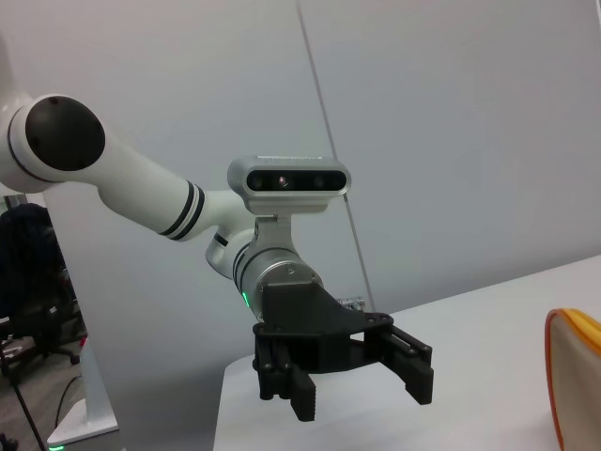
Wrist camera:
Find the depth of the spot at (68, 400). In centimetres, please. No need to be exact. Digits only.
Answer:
268
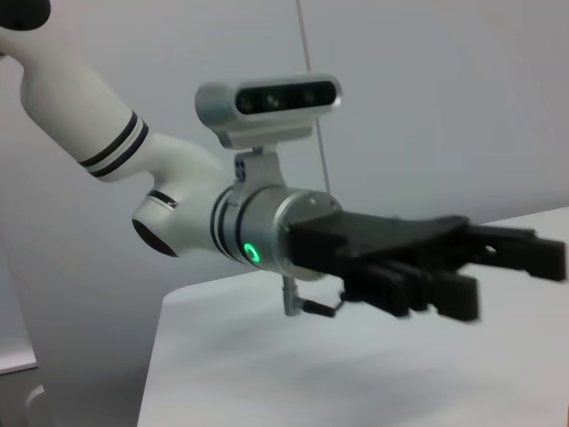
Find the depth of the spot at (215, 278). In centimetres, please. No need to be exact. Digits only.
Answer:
87
